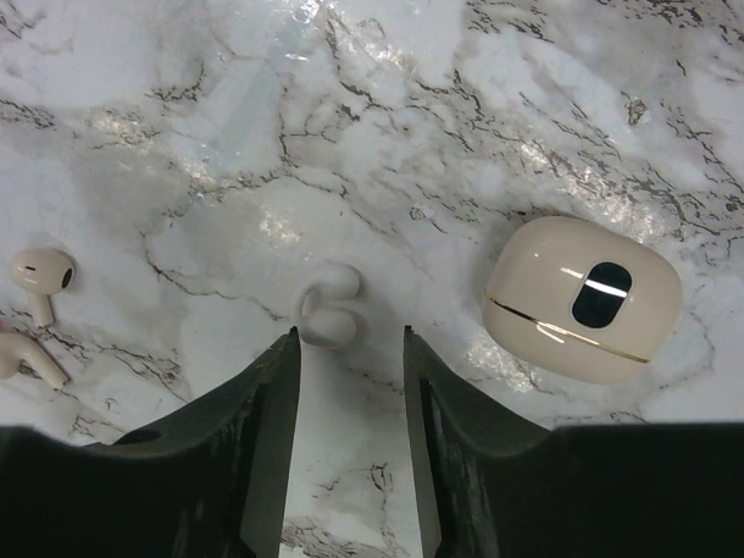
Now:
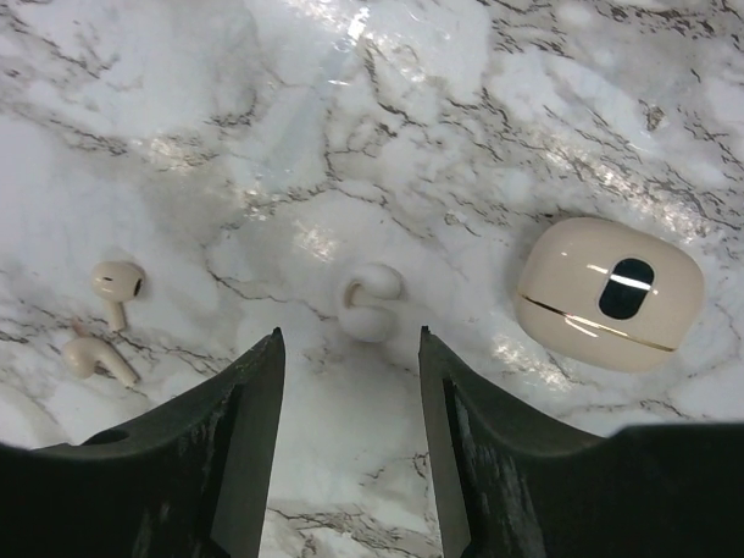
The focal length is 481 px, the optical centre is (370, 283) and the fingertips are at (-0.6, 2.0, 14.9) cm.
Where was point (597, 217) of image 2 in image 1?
[572, 217]
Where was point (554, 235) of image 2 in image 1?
[526, 234]
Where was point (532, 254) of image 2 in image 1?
[502, 254]
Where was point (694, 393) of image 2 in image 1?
[665, 405]
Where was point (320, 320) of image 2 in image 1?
[272, 320]
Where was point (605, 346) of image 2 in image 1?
[577, 355]
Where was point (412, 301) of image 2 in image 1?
[373, 302]
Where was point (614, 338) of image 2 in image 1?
[586, 347]
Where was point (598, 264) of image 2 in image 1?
[572, 267]
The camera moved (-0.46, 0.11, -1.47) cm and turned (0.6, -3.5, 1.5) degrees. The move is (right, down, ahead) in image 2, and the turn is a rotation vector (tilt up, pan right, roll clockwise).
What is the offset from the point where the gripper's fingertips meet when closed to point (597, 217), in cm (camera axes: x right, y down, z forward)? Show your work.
Same point in image 1: (572, 217)
Lens distortion: small
With the camera's turn undone = (572, 217) rotated by (-0.6, 3.5, -1.5) degrees = (605, 215)
Parallax in x = 605 - 597 = 8 px, too small to triangulate
Estimated depth ≈ 16.0 cm
Right of the camera = (x - centre x) × depth / focal length = (597 - 370) × 16.0 / 481 = 7.6 cm
Down from the camera = (y - centre y) × depth / focal length = (217 - 283) × 16.0 / 481 = -2.2 cm
Offset = (right, down, depth) - fingertips = (7.6, -2.2, 16.0) - (-0.6, 2.0, 14.9) = (8.2, -4.2, 1.1) cm
Would closing now pinch that exact spot? no
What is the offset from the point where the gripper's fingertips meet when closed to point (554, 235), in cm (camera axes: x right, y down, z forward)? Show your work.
Same point in image 1: (526, 234)
Lens distortion: small
With the camera's turn undone = (526, 234) rotated by (-0.6, 3.5, -1.5) degrees = (558, 234)
Parallax in x = 558 - 554 = 4 px, too small to triangulate
Estimated depth ≈ 15.1 cm
Right of the camera = (x - centre x) × depth / focal length = (554 - 370) × 15.1 / 481 = 5.8 cm
Down from the camera = (y - centre y) × depth / focal length = (235 - 283) × 15.1 / 481 = -1.5 cm
Offset = (right, down, depth) - fingertips = (5.8, -1.5, 15.1) - (-0.6, 2.0, 14.9) = (6.4, -3.5, 0.2) cm
Would closing now pinch that exact spot? no
